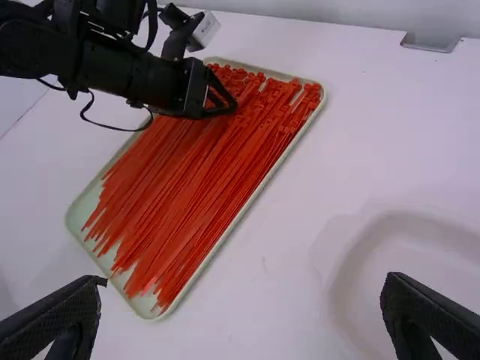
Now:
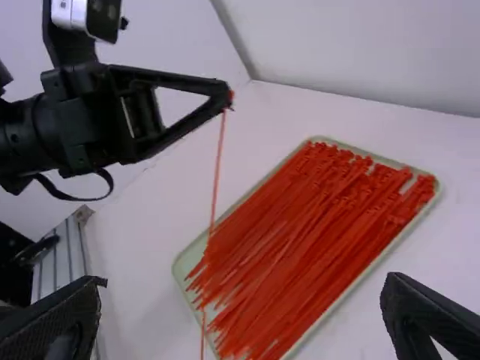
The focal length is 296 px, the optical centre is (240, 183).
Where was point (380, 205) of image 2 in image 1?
[273, 118]
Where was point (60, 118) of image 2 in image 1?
moved
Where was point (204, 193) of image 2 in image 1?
[93, 134]
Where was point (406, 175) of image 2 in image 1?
[295, 87]
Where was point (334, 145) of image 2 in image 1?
[226, 65]
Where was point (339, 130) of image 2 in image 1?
[231, 49]
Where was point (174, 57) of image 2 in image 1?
out of view
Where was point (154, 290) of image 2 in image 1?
[49, 248]
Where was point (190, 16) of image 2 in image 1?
out of view
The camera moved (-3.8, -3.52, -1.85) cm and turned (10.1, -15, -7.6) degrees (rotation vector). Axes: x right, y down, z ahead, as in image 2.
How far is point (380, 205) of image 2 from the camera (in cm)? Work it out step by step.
Match in image 1: (273, 118)
Lens distortion: small
Without the rotation = (273, 118) rotated by (-10.1, 15, 7.6) degrees = (359, 179)
Parallax in y = 179 − 205 = -26 px
Pixels from centre = 179 − 183 = -4 px
Depth = (focal length × move down − pixels from centre × move ahead) ÷ parallax = (296 × (-3.52) − (-4) × (-1.85)) ÷ (-26) = (-1041.92 − 7.4) ÷ (-26) = -1049.32 ÷ (-26) = 40.4 cm
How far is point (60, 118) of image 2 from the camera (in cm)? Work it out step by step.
Match in image 1: it moved, so can't triangulate
Depth ≈ 17.5 cm
